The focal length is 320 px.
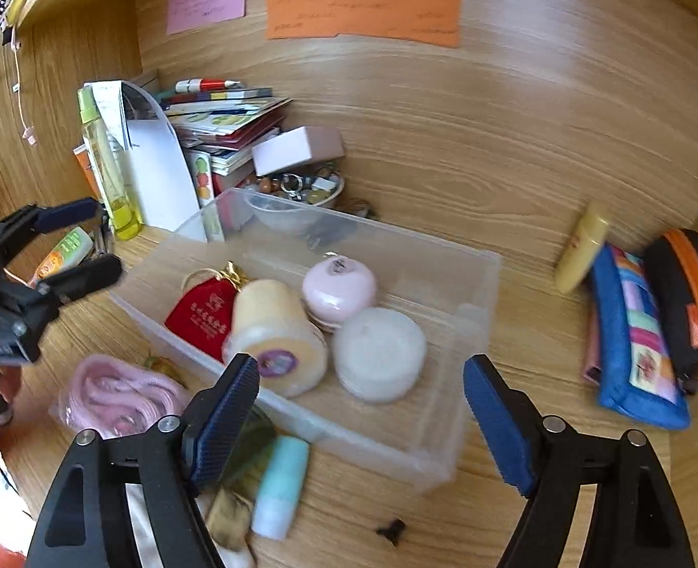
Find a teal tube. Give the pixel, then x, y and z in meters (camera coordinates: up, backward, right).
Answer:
(281,486), at (-0.125, -0.165, -0.042)

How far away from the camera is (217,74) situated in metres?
0.324

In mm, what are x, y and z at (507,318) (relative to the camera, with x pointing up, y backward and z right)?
(-33, -272, 149)

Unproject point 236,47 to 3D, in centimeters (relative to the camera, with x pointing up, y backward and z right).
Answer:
(28.7, -29.0, -14.1)

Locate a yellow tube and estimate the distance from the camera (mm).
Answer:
(582, 256), 251 mm

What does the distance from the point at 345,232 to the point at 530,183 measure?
0.661ft

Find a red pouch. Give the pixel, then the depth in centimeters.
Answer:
(199, 314), 25.0 centimeters

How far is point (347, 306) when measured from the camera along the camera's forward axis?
23.8 centimetres

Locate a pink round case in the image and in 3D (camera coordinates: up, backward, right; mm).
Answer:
(339,288), at (-4, -242, -7)

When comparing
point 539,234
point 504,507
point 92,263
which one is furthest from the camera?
point 539,234

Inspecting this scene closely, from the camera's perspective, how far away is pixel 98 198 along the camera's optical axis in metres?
0.360

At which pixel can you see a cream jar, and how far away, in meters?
[274,333], 0.179 meters

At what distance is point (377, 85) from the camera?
0.277 metres

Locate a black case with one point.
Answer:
[694,296]

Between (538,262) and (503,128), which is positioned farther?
(538,262)

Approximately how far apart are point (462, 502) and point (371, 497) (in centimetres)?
6.1

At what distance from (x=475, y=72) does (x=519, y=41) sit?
0.056 metres

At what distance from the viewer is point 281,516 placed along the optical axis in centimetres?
15.1

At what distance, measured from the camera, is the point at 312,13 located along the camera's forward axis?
0.238 metres

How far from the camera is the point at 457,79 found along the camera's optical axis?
0.793 ft

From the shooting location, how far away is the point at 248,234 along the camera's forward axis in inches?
13.38

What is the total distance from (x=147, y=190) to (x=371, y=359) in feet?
1.135

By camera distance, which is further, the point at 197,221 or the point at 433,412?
the point at 197,221
